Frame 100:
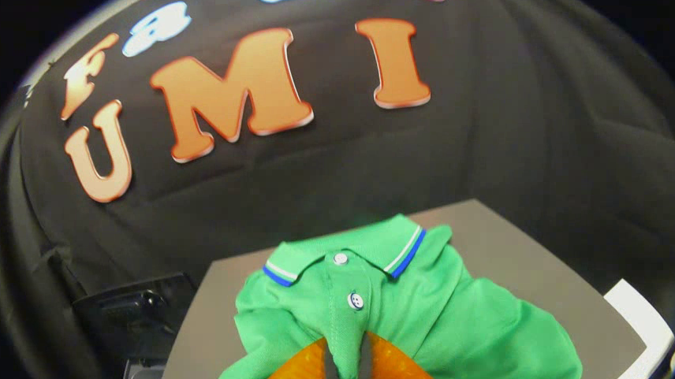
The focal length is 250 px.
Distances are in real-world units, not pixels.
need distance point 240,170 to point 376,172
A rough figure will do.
It comes to 363mm.

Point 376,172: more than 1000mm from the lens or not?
No

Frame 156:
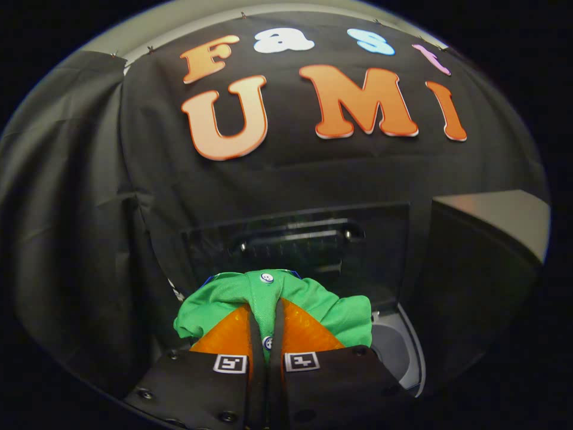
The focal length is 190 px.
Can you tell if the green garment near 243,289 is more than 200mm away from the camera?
No

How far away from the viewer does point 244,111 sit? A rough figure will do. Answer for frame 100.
Looks like 583mm.

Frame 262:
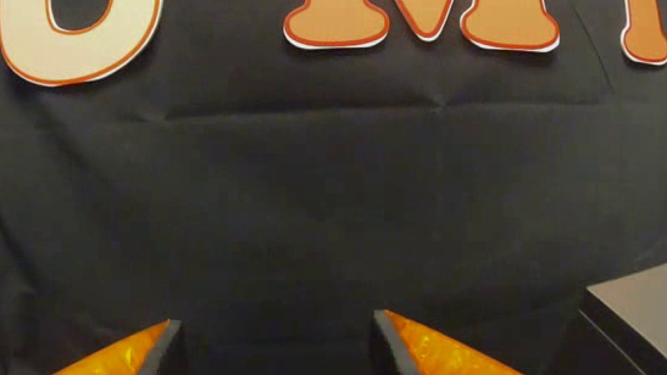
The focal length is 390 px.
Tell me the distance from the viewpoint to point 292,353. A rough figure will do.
About 568mm.

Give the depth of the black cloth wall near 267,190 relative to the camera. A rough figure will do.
The camera is 487mm from the black cloth wall near 267,190.

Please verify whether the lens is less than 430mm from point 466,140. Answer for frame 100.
No

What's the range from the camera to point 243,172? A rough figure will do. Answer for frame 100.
Estimated at 634mm.

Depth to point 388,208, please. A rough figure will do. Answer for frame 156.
Approximately 610mm.

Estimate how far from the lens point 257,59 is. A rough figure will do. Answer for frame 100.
Looks like 538mm.

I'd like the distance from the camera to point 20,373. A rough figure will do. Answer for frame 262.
Roughly 522mm.

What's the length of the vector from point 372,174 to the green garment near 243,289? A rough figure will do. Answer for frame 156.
Just about 596mm.

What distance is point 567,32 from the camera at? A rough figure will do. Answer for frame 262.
Its depth is about 455mm.

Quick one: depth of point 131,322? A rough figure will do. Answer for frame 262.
Somewhere near 541mm.

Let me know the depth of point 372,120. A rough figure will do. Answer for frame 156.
About 522mm.

